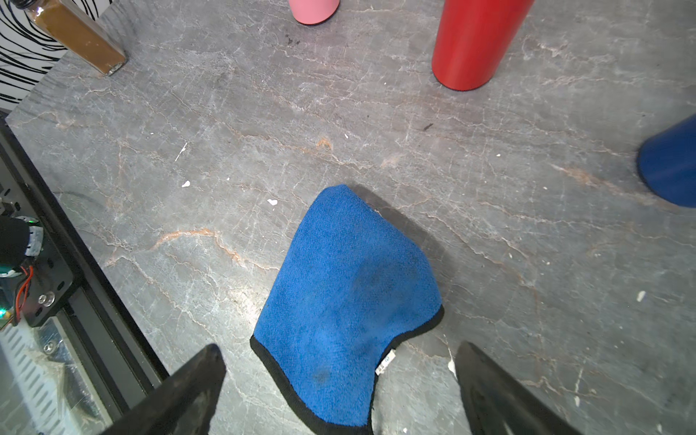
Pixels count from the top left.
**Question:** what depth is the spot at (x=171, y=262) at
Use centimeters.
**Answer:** around 27.4 cm

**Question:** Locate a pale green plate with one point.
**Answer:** This photo doesn't show any pale green plate.

